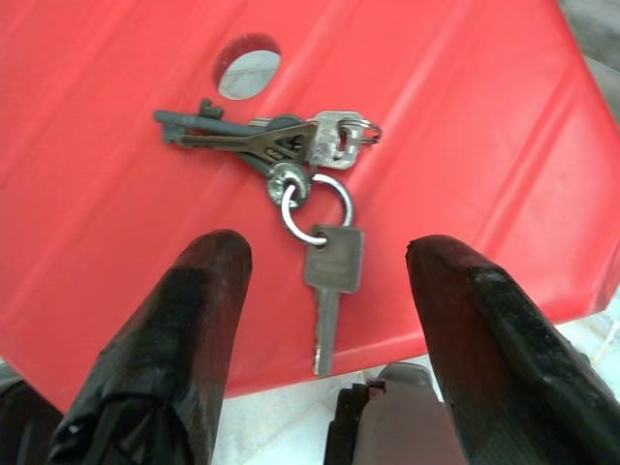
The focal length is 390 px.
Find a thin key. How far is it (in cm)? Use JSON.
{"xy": [332, 271], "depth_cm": 13.0}
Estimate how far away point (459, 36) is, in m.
0.14
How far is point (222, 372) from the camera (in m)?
0.07
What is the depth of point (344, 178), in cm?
14.0
